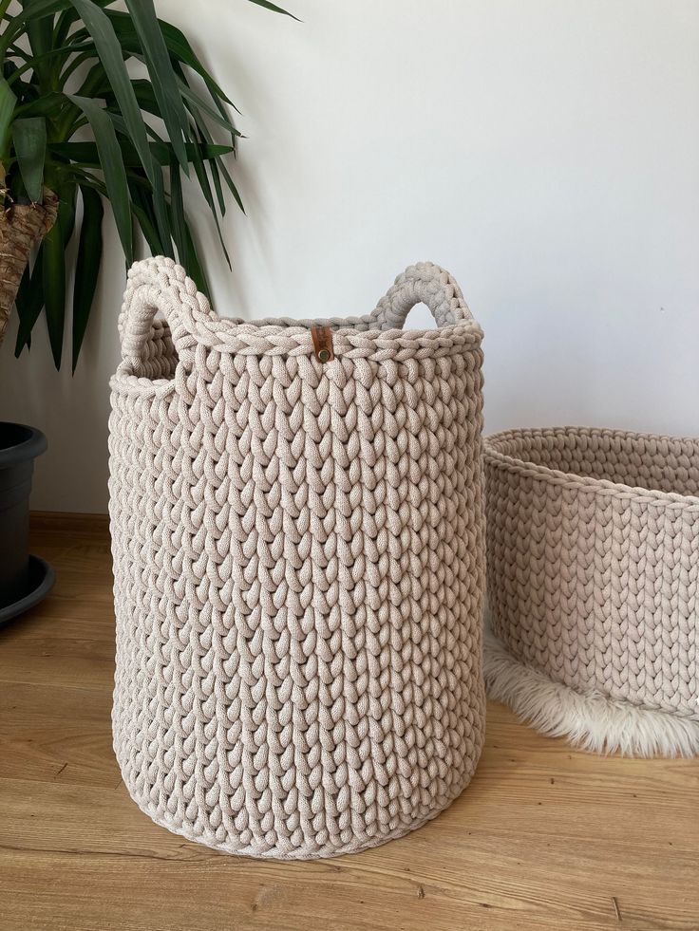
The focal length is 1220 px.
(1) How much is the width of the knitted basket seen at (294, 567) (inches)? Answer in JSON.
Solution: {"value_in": 12.8}
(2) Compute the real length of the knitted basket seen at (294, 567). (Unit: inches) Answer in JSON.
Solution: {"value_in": 18.8}
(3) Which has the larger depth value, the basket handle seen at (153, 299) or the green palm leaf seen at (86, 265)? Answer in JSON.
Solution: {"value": "green palm leaf"}
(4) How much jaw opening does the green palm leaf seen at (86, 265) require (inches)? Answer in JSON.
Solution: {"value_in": 1.3}
